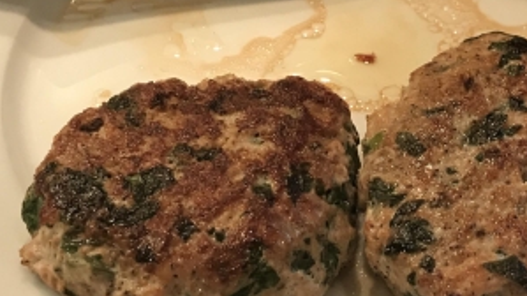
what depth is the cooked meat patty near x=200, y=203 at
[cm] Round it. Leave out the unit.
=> 42
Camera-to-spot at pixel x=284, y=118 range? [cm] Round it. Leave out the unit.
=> 45
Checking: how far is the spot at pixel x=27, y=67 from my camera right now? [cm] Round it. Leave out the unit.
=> 49
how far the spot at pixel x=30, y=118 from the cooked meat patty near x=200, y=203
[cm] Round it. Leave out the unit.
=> 8
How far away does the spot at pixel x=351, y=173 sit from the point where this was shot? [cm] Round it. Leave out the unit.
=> 44
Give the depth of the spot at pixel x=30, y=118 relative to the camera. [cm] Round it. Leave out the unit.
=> 48
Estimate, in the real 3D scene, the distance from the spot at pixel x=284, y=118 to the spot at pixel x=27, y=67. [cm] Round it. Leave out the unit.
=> 9
